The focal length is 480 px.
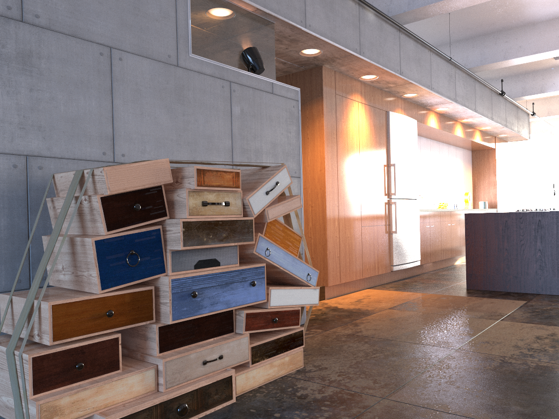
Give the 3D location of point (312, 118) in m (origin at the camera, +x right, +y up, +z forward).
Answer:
(0.14, 1.19, 5.68)

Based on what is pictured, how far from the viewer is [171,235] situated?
237cm

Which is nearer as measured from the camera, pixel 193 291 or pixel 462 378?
pixel 193 291

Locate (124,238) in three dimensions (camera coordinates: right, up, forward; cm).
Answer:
(-80, -8, 220)

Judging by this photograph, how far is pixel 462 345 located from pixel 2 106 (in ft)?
10.7

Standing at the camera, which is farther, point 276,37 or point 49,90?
point 276,37

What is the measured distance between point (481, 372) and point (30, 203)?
8.95ft

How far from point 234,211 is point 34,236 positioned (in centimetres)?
105

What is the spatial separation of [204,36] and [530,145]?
1476cm

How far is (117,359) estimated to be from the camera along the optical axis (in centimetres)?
217

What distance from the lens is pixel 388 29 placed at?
5.87 m

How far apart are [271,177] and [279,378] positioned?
3.97ft

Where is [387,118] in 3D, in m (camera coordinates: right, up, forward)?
(1.24, 1.45, 6.85)

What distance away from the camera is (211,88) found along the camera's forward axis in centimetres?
355

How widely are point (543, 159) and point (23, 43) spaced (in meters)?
18.9

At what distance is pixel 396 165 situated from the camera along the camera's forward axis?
693cm

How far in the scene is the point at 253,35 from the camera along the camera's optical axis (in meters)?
4.09

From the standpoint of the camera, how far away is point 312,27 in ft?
15.1

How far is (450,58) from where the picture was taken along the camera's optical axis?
7.24 meters

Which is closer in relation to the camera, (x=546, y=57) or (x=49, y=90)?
(x=49, y=90)

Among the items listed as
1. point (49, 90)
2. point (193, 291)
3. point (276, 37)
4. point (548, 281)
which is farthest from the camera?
point (548, 281)

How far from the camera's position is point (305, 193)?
5761 millimetres

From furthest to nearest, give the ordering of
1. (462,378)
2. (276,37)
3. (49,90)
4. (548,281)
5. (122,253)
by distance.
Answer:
(548,281) → (276,37) → (462,378) → (49,90) → (122,253)
